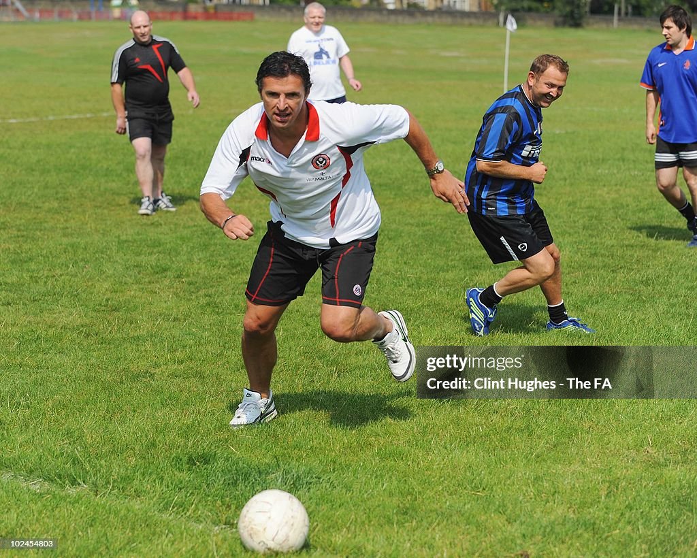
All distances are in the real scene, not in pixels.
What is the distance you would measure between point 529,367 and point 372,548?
5.39m

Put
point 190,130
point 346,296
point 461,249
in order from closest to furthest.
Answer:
point 346,296 < point 461,249 < point 190,130

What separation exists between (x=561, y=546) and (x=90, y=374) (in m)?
5.67

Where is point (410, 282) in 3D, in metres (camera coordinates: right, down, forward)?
(0.60, 0.04, 18.80)

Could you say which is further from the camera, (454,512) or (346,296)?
(346,296)

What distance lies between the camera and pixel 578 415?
1200 cm

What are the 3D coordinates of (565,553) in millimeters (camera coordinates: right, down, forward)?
(969, 1224, 8617)

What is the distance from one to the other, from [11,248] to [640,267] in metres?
6.97

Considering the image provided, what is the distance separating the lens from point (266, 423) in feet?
39.0

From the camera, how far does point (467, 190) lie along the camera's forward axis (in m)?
15.4

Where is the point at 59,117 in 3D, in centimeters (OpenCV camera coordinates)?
(-675, -377, 4516)

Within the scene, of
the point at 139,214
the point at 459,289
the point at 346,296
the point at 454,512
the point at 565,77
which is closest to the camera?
the point at 454,512

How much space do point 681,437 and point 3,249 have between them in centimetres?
1171

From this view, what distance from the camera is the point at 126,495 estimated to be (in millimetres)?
9867

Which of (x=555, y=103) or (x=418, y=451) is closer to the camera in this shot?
(x=418, y=451)

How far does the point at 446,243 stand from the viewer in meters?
22.2

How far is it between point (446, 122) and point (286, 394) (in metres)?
32.3

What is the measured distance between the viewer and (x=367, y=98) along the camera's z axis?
5687 centimetres

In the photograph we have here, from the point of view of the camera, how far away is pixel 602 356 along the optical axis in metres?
14.1

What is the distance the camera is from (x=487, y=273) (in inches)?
768

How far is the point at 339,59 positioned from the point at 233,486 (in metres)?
21.3

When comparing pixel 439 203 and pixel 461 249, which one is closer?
pixel 461 249

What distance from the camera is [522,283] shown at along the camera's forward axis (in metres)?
15.4
